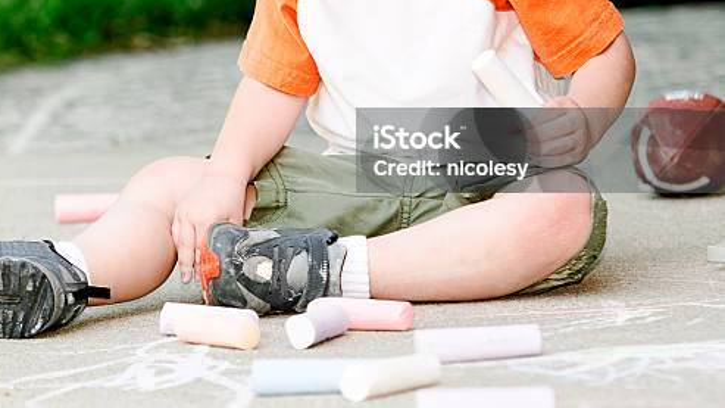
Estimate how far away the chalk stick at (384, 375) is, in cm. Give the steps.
Opposite edges: (339, 386), (441, 364)
True size ≈ 8.2 cm
Apparent size = √((441 − 339)² + (386 − 364)²) = 104 px
Focal length ≈ 2970 px
Distance = focal length × true size / apparent size = 2970 × 8.2 / 104 = 234.2 cm
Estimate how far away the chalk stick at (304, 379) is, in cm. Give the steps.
Opposite edges: (252, 365), (360, 361)
True size ≈ 8.6 cm
Apparent size = √((360 − 252)² + (365 − 361)²) = 108 px
Distance = focal length × true size / apparent size = 2970 × 8.6 / 108 = 236.5 cm
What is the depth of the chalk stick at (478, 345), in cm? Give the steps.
Opposite edges: (413, 346), (542, 340)
True size ≈ 10.6 cm
Apparent size = √((542 − 413)² + (346 − 340)²) = 129 px
Distance = focal length × true size / apparent size = 2970 × 10.6 / 129 = 244.0 cm
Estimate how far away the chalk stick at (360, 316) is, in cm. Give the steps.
Opposite edges: (307, 312), (414, 317)
True size ≈ 9.2 cm
Apparent size = √((414 − 307)² + (317 − 312)²) = 107 px
Distance = focal length × true size / apparent size = 2970 × 9.2 / 107 = 255.4 cm
